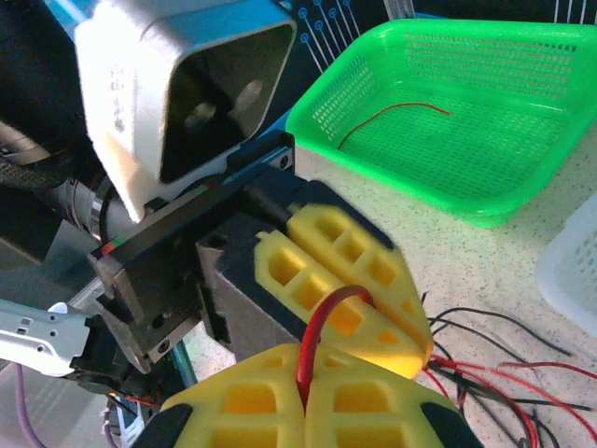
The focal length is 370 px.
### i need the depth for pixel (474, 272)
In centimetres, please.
Estimated at 41.1 cm.

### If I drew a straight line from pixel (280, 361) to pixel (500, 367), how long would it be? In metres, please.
Around 0.352 m.

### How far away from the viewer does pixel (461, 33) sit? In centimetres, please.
Roughly 49.6 cm.

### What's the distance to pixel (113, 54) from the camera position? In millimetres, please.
Close to 86 mm.

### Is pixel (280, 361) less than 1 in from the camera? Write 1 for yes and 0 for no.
0

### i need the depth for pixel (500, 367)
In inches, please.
I'd estimate 13.8 in.

